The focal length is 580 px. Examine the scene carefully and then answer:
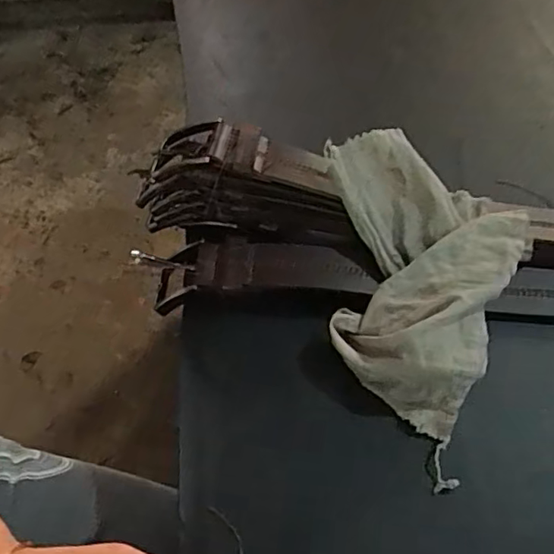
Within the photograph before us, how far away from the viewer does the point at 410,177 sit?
399 millimetres

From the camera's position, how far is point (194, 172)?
0.395 m

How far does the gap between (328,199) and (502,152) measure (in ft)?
0.785

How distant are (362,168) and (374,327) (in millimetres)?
109

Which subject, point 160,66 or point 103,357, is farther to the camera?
point 160,66

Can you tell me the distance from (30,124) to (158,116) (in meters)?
0.407

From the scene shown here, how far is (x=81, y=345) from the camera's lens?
51.26 inches

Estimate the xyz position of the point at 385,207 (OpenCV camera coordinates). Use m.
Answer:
(0.074, -0.047, 0.398)

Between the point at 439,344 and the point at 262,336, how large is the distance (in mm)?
118

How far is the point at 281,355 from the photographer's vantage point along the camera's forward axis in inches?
15.17

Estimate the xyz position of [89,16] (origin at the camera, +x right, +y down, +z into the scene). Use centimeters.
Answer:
(-66.5, -92.3, 206.1)

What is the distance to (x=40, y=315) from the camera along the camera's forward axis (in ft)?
4.457

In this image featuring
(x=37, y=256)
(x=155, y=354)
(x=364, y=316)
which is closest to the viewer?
(x=364, y=316)

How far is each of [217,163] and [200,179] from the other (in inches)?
0.78

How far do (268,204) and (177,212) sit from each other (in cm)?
6.9

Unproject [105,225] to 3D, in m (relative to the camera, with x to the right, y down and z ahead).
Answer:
(-0.448, -0.135, 1.518)

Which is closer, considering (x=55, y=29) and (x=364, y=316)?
(x=364, y=316)

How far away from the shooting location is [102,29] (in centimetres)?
208.3

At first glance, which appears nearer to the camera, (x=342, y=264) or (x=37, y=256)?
(x=342, y=264)

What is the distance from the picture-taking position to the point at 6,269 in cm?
144.2

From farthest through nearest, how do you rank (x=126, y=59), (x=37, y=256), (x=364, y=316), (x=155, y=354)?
(x=126, y=59)
(x=37, y=256)
(x=155, y=354)
(x=364, y=316)

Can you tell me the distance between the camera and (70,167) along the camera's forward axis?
169.4cm

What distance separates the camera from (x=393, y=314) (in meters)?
0.362
